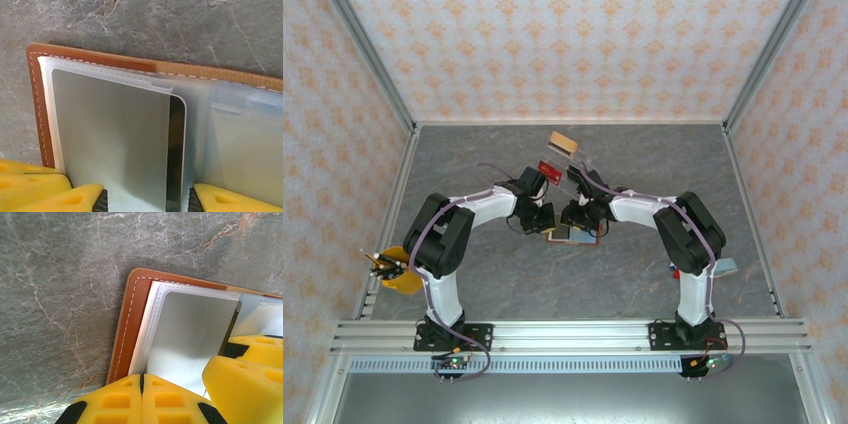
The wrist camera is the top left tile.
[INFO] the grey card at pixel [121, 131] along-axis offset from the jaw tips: 14 mm
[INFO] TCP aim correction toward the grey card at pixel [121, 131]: Left by 9 mm and up by 15 mm
